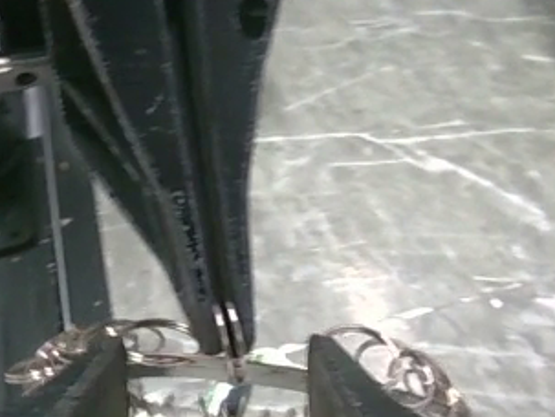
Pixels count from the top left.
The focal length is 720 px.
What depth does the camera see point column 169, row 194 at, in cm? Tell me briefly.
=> Measured from the camera, point column 169, row 194 is 15.8 centimetres away.
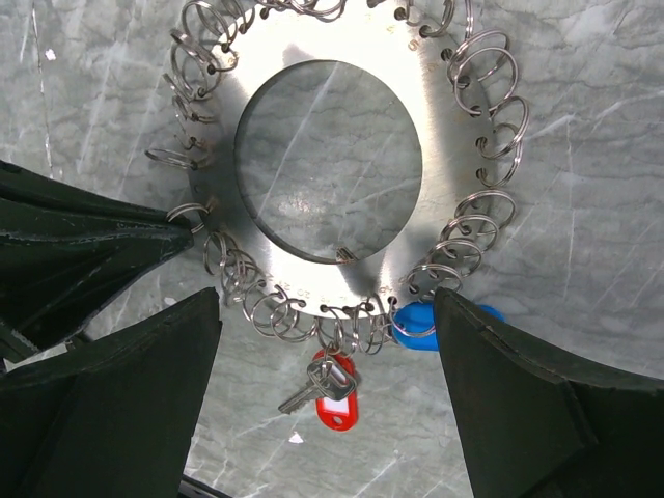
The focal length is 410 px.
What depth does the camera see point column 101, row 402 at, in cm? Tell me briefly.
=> Measured from the camera, point column 101, row 402 is 7.6 centimetres away.
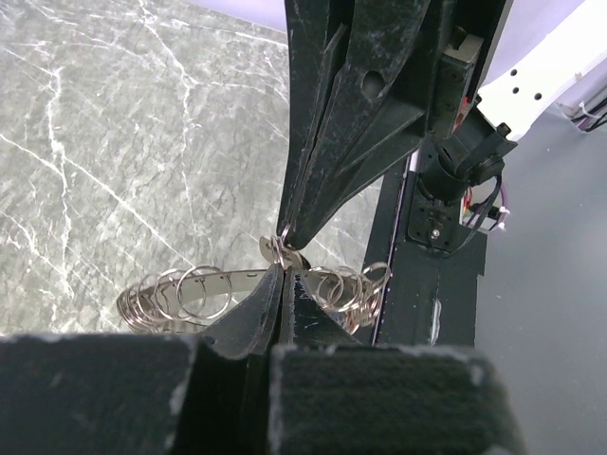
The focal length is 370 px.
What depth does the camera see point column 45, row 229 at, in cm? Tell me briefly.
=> Measured from the camera, point column 45, row 229 is 43.3 centimetres away.
